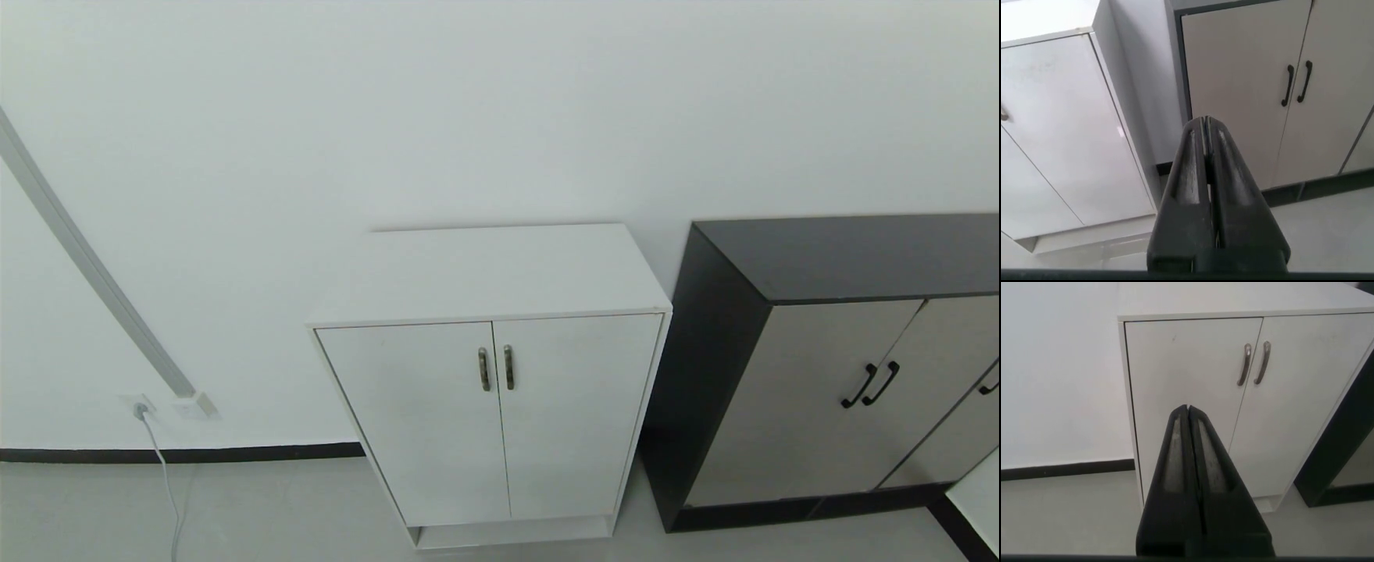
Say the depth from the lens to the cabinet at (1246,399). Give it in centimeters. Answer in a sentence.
Looking through the camera, the cabinet at (1246,399) is about 51.9 cm away.

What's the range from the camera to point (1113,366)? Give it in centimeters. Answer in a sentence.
Point (1113,366) has a depth from the camera of 69.1 cm.

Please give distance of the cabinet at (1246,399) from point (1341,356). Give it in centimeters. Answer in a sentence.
The distance separating the cabinet at (1246,399) and point (1341,356) is roughly 19.1 cm.

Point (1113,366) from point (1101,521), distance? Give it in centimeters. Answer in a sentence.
The segment joining point (1113,366) and point (1101,521) has a length of 52.0 cm.

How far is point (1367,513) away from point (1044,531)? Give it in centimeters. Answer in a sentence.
A string stretched from point (1367,513) to point (1044,531) would measure 113.6 cm.

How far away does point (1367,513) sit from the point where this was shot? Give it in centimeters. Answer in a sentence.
Point (1367,513) lies at roughly 96.8 cm from the camera.

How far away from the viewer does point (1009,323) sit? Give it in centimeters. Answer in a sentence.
The depth of point (1009,323) is 56.5 cm.

